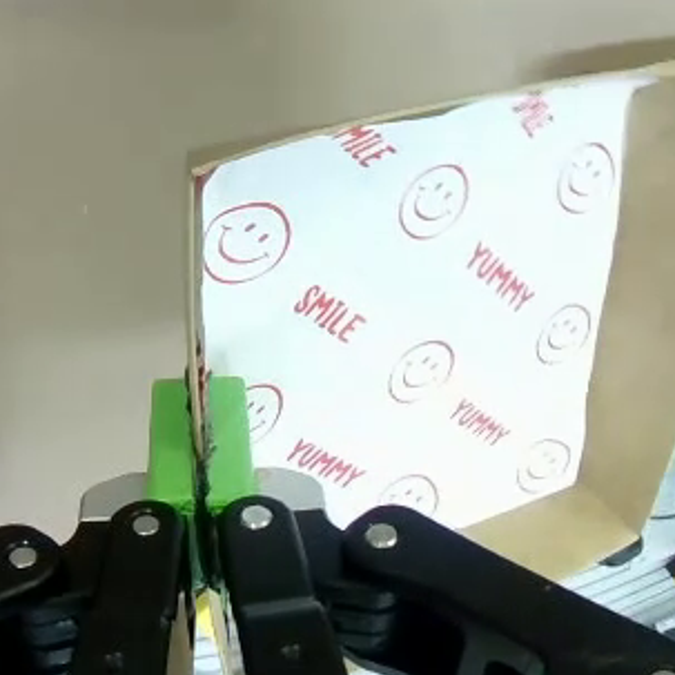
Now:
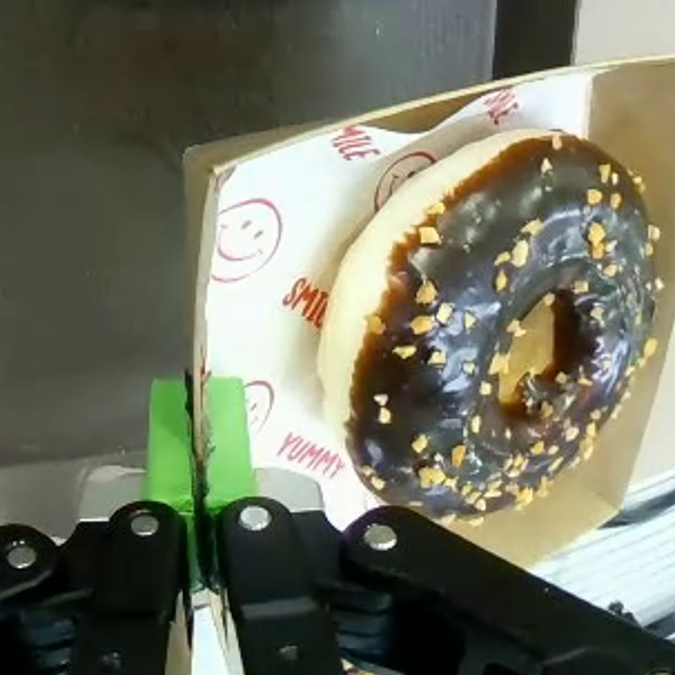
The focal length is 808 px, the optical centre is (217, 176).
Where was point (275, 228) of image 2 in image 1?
moved
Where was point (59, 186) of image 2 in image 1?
out of view
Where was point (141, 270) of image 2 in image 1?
out of view
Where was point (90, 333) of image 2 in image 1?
out of view
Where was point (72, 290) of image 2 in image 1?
out of view
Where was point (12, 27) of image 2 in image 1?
out of view
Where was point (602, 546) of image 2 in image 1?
hidden
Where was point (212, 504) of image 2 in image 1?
on the gripper
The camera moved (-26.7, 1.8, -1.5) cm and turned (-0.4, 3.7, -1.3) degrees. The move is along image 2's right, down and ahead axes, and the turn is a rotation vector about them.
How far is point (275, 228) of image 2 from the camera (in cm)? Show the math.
Same point in image 1: it moved, so can't triangulate
Depth by eye ≈ 15.0 cm
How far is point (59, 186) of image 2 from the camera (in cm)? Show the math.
Same point in image 1: out of view, so can't triangulate
Depth by eye ≈ 27.3 cm
